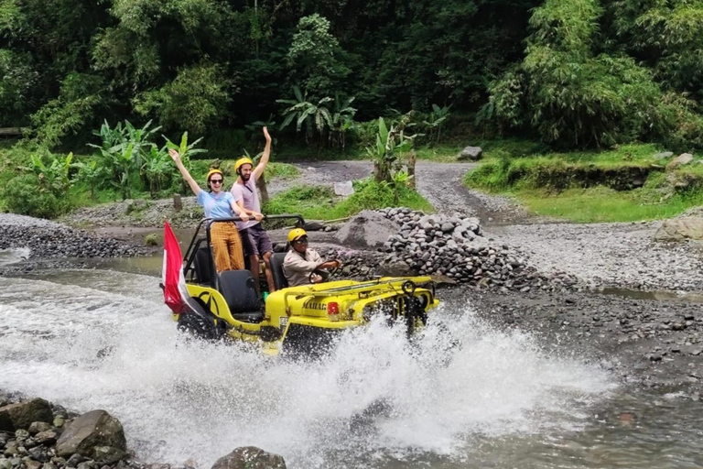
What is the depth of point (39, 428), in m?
5.55
